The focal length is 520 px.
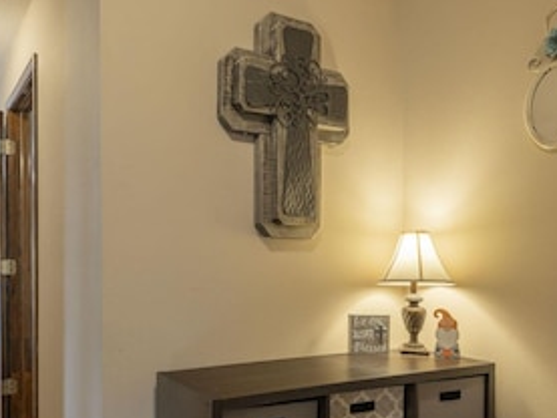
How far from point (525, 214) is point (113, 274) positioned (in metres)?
1.38

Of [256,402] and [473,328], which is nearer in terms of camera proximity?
[256,402]

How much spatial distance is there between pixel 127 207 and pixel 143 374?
52cm

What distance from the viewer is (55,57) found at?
2133 millimetres

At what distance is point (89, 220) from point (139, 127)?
331 millimetres

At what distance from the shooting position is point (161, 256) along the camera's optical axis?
5.29 ft

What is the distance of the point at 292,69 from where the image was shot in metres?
1.93

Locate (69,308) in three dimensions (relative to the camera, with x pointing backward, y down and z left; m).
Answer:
(-1.77, 0.36, 0.76)

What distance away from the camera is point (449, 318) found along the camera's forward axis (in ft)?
6.60

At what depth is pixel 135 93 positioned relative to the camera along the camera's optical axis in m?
1.62

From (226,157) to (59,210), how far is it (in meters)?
0.72

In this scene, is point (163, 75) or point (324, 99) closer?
point (163, 75)

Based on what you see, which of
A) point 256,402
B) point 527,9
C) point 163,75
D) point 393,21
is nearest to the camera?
point 256,402

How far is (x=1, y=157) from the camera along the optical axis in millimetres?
2914

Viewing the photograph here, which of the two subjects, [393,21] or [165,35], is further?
[393,21]

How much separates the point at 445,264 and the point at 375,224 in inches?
12.0

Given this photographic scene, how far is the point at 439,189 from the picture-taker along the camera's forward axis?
2.18 metres

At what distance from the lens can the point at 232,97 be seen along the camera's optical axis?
5.85ft

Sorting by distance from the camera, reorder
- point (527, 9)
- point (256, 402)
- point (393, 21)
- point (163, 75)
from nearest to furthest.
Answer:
point (256, 402) < point (163, 75) < point (527, 9) < point (393, 21)

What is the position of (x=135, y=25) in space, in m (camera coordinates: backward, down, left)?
(-1.64, -0.56, 0.45)

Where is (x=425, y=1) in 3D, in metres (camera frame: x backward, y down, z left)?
(-2.31, -0.81, -0.55)

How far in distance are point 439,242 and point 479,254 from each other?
167 millimetres

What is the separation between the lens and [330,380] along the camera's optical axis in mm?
1514
